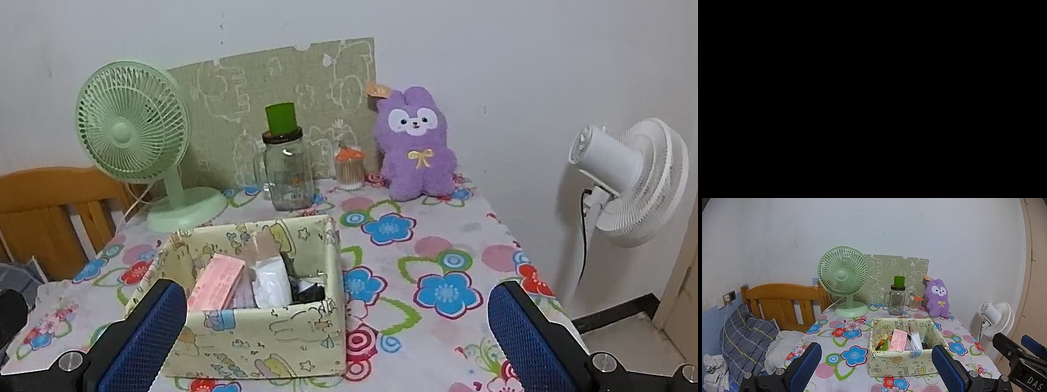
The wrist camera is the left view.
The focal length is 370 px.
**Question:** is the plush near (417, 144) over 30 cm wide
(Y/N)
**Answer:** N.

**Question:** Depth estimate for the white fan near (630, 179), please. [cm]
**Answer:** Roughly 56.2 cm from the viewpoint.

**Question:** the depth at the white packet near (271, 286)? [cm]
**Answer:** The camera is 34.6 cm from the white packet near (271, 286).

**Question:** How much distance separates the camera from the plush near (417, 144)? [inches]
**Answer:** It's 24.5 in away.

